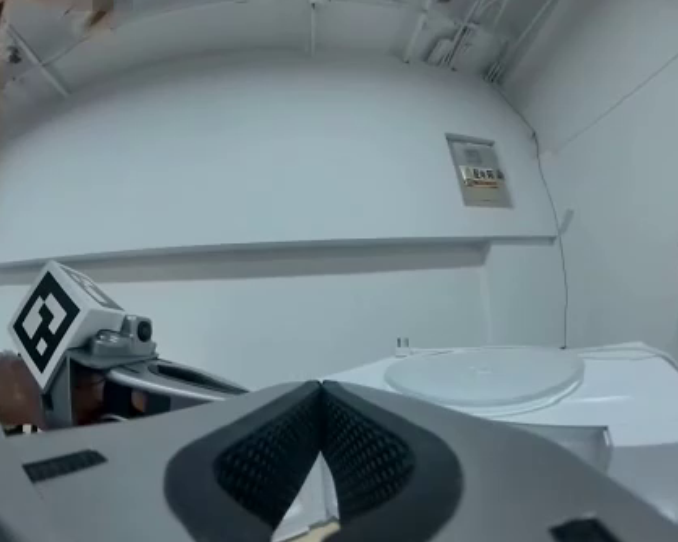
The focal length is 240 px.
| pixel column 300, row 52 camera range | 1.45 m |
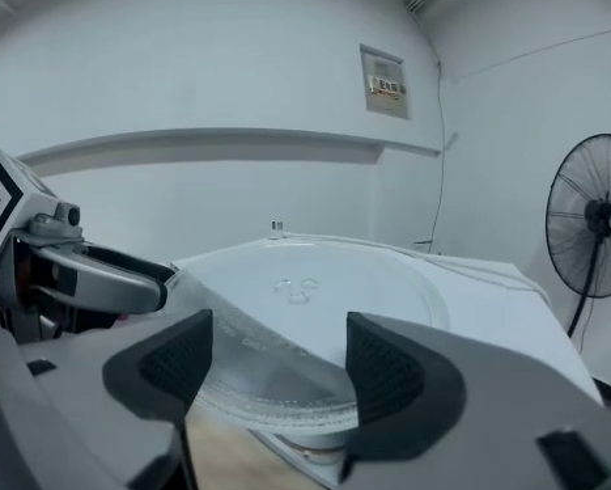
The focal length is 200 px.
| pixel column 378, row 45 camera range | 1.03 m |
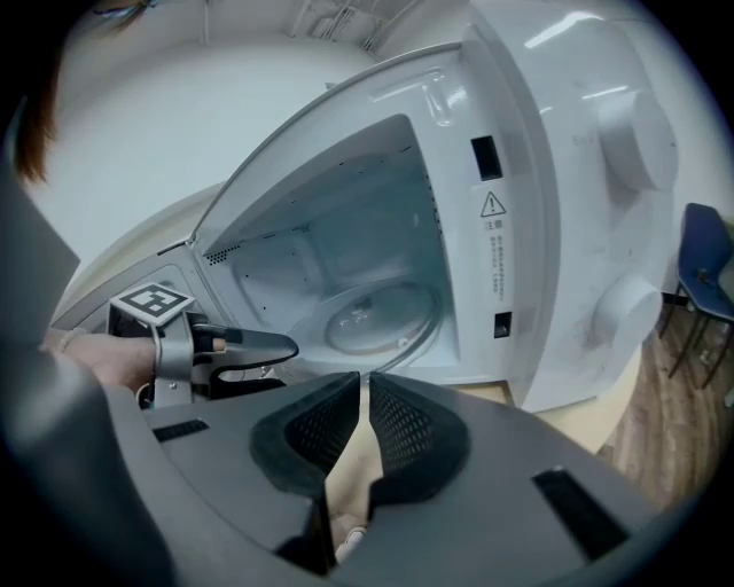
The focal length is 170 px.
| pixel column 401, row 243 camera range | 0.36 m |
